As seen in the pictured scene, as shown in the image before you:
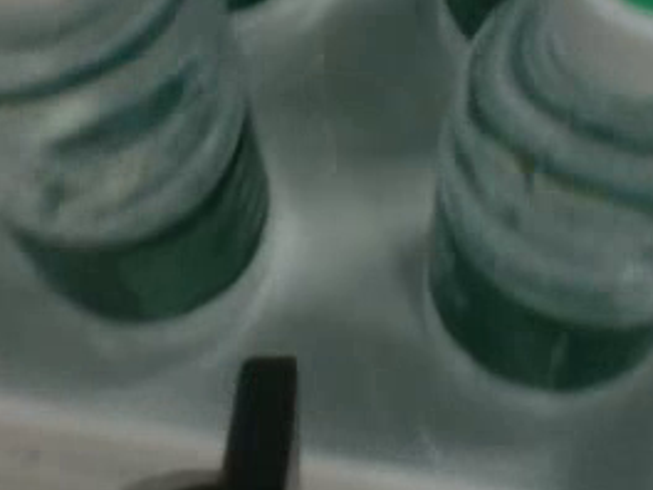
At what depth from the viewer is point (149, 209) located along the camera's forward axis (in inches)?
11.52

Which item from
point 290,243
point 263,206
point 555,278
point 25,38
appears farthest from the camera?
point 290,243

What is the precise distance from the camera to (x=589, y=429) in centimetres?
37.9

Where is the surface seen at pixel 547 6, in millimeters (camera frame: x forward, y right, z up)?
(233, 35, 38)

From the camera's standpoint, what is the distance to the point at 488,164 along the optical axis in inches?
10.39

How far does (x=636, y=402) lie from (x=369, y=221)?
8.3 centimetres

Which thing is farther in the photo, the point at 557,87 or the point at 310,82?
the point at 310,82

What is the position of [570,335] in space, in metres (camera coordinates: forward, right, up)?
(0.299, 0.049, -0.018)

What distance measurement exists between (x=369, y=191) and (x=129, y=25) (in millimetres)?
160

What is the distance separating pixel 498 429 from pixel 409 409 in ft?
0.075

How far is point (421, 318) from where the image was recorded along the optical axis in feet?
1.281

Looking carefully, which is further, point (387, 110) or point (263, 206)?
point (387, 110)

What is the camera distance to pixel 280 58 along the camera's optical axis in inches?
16.41

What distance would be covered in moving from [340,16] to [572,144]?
0.601 ft

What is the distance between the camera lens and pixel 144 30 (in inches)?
9.99

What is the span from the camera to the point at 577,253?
10.59 inches

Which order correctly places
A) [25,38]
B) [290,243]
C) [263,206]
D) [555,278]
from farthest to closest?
[290,243]
[263,206]
[555,278]
[25,38]

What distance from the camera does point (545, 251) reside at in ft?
0.889

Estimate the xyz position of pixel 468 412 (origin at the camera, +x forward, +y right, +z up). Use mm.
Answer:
(382, 36, -42)

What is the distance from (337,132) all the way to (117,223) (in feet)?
0.413

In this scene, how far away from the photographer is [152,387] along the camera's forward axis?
39.0cm
